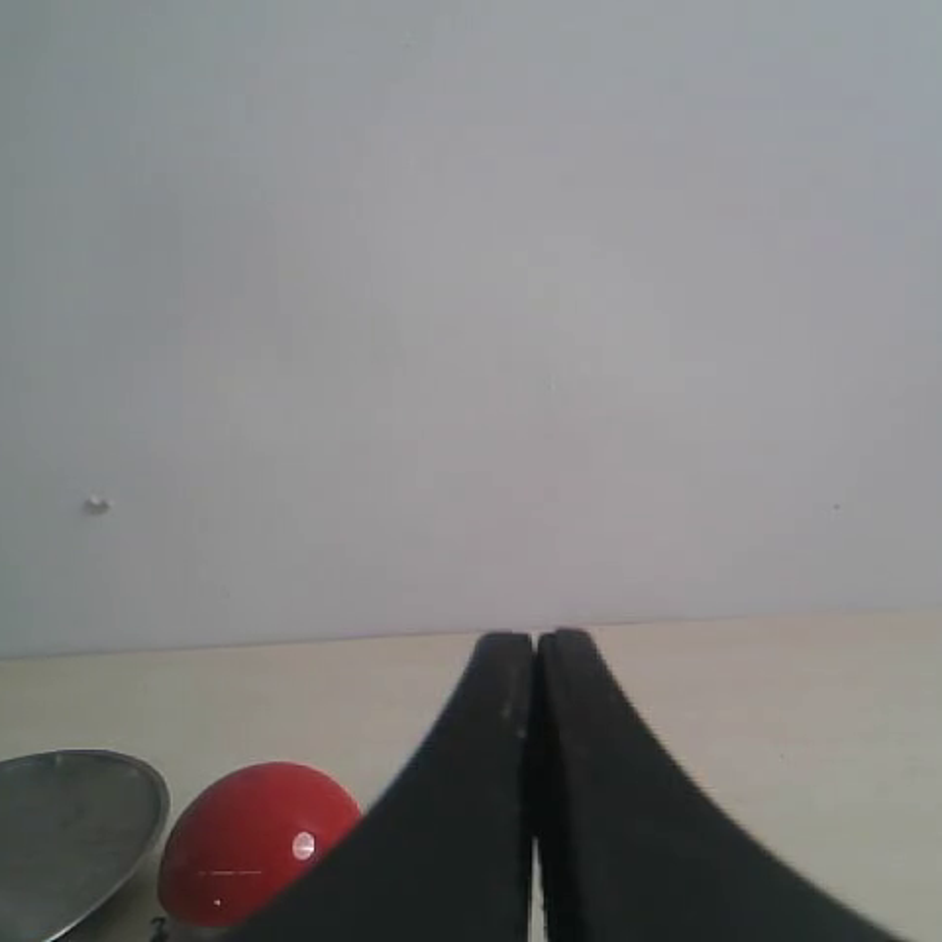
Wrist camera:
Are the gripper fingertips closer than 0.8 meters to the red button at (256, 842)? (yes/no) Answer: yes
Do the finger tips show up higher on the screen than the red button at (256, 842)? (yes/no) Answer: yes
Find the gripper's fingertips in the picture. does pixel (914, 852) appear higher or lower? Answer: lower
